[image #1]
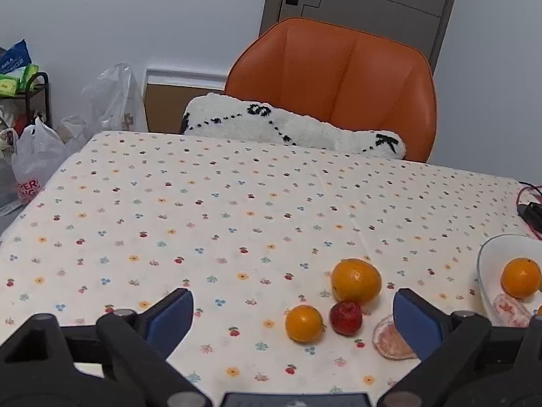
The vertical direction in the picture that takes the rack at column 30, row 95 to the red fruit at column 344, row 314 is down.
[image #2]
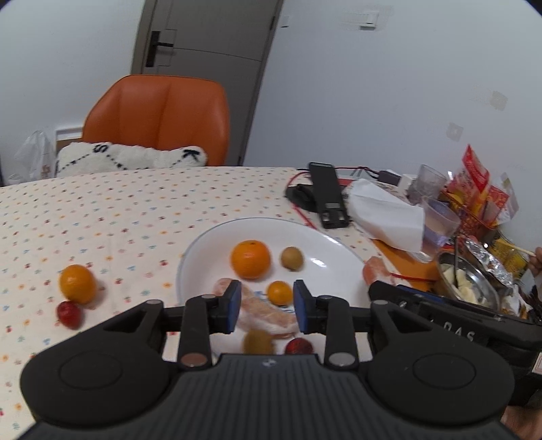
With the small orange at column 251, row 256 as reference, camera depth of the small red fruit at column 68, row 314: closer.
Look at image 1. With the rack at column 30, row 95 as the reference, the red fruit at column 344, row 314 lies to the right in the picture.
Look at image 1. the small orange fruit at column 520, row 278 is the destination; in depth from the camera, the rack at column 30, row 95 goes closer
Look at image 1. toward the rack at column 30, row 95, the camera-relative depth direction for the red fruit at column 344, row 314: farther
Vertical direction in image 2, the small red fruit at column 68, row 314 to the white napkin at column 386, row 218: up.
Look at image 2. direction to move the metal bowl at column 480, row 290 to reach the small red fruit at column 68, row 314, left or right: left
